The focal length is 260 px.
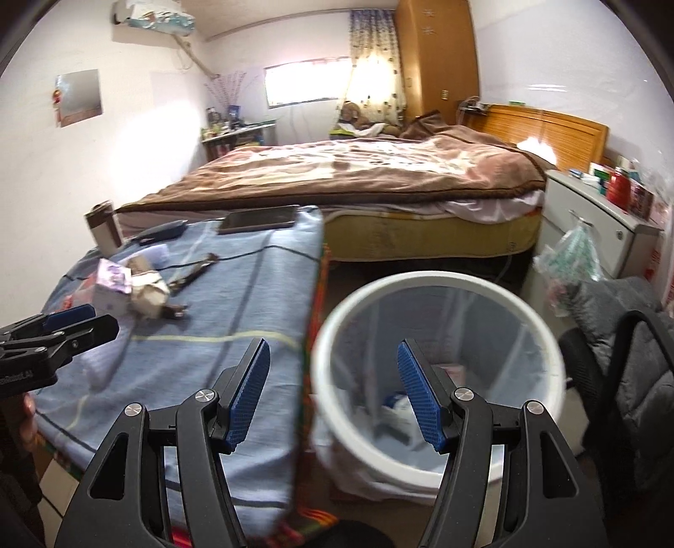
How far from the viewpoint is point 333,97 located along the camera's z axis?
224.9 cm

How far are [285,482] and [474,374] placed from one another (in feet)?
0.926

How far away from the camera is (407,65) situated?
1.709m

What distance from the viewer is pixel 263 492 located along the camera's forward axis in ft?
0.406

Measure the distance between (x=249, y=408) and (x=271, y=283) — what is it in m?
0.228

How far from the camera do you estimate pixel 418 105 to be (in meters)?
1.730

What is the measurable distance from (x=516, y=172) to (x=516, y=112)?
819mm

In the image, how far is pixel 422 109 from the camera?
5.460 feet

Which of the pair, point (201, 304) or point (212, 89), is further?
point (212, 89)

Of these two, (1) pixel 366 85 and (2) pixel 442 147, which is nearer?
(2) pixel 442 147

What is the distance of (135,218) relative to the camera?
0.770 meters

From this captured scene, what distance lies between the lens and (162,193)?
3.089 ft

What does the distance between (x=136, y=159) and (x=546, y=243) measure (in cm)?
240.1

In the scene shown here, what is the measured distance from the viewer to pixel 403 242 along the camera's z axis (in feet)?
2.616

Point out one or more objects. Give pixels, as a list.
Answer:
- bag [573,256]
- chair [619,362]
- white cabinet [590,218]

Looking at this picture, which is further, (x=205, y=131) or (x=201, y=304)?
(x=205, y=131)

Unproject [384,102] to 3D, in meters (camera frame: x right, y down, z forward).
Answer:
(0.568, -1.862, 2.203)

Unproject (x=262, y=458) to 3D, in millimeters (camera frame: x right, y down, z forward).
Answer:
(-48, 126, 150)
